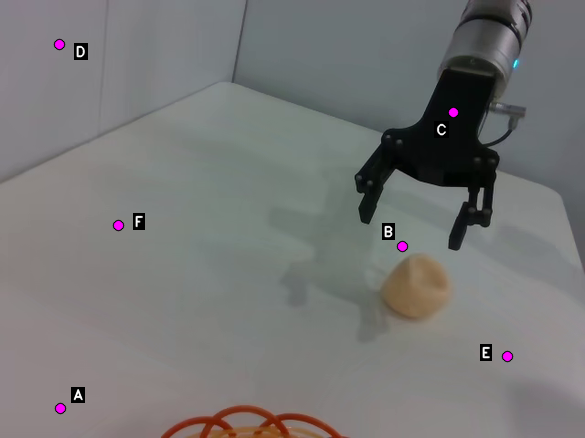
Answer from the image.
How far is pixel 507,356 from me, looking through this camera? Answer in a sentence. It's roughly 0.49 metres from the lens.
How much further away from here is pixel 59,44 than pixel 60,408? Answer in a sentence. It's 0.20 metres farther away.
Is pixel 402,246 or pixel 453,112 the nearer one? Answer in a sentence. It's pixel 453,112.
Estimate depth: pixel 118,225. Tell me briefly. 0.52 metres.
